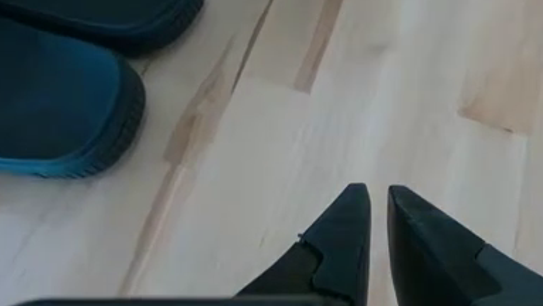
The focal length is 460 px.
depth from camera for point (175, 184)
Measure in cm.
26.6cm

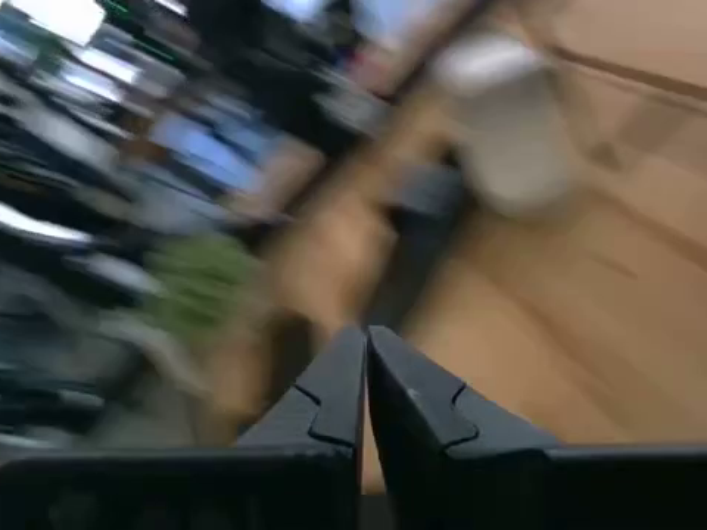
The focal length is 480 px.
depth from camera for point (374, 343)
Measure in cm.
9.4cm

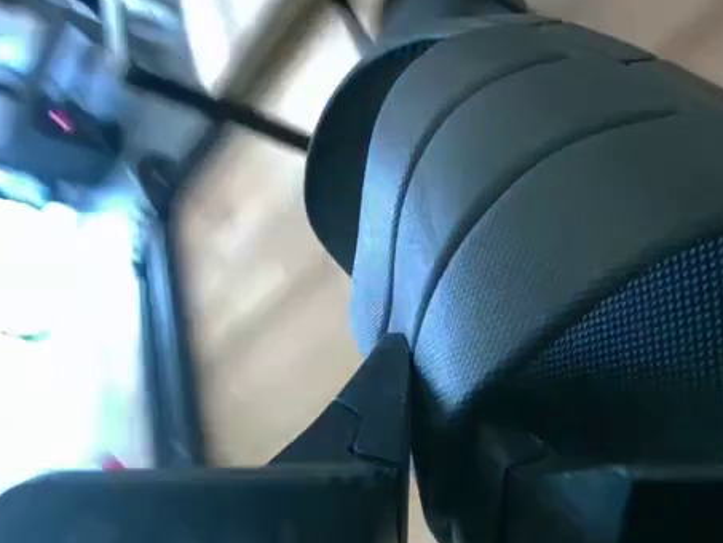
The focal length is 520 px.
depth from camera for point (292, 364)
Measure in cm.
40.4cm

